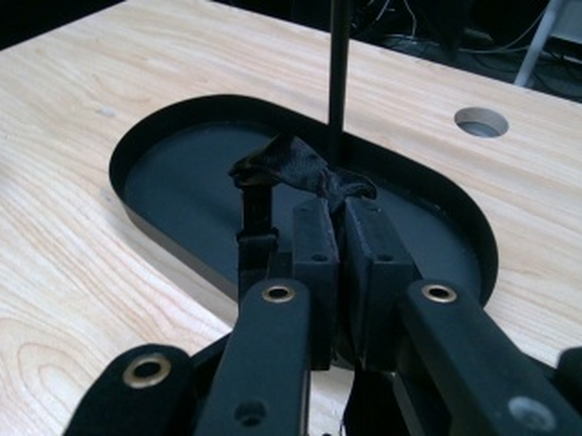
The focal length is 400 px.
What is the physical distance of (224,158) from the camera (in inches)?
13.52

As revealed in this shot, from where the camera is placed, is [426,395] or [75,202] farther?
[75,202]

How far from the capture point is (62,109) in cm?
41.2

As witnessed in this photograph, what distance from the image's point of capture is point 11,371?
229 millimetres

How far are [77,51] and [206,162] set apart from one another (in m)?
0.297

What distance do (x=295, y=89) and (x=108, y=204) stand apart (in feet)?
0.723

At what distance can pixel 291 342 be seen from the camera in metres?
0.060

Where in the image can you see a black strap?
[301,168]

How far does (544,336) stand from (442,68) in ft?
1.050

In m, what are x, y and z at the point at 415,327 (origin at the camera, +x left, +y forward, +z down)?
(-0.021, 0.066, 0.019)

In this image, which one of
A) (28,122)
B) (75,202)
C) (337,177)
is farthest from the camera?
(28,122)

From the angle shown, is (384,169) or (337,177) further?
(384,169)

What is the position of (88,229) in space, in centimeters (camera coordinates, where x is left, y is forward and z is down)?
(15.1, 30.0, 0.9)

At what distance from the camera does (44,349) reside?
237 millimetres

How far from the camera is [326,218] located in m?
0.100

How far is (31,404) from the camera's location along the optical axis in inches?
8.50

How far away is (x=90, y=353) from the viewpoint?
23.4cm

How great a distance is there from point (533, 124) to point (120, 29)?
1.689 feet
